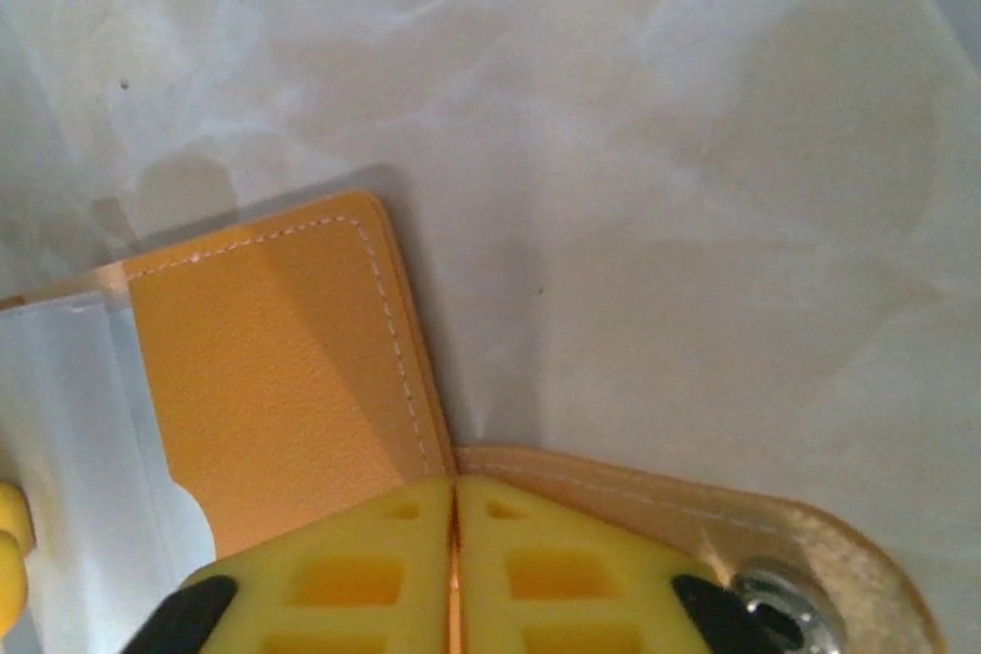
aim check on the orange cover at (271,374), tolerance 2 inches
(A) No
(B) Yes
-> B
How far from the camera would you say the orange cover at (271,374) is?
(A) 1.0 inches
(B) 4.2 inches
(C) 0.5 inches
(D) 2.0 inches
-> B
